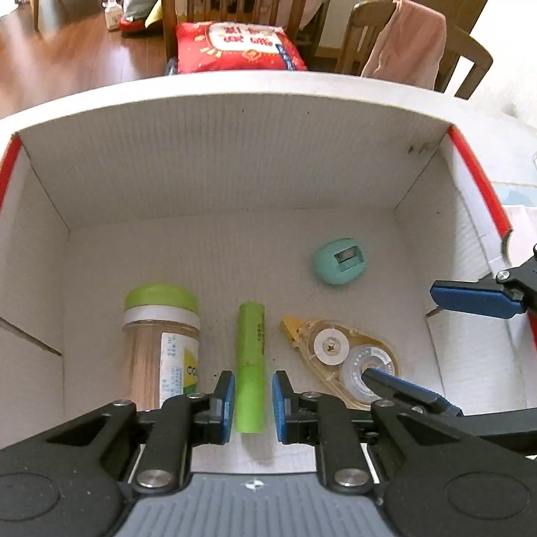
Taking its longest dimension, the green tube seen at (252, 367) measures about 3in.
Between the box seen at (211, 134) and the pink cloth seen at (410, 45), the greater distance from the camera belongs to the pink cloth.
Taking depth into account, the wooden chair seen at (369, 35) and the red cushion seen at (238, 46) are 13in apart.
